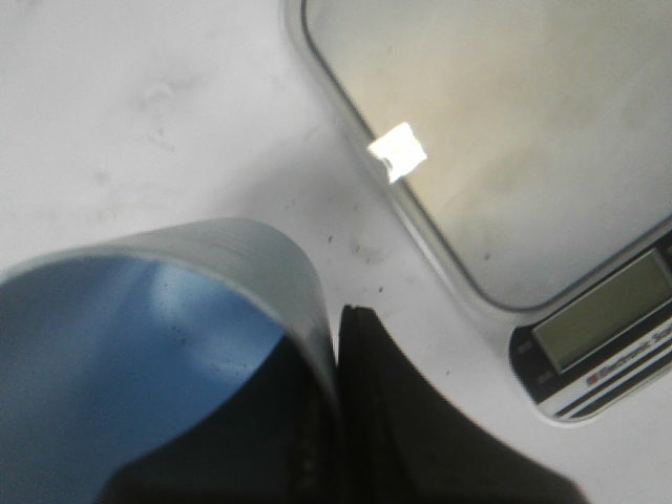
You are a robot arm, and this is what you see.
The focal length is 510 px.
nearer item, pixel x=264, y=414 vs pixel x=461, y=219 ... pixel x=264, y=414
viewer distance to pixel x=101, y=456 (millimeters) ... 131
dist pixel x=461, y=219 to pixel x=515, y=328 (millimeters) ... 52
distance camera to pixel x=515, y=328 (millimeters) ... 197
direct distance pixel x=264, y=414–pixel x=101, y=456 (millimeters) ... 80
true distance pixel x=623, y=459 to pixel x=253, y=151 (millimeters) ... 204
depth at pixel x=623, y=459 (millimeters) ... 221
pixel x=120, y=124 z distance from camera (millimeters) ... 214
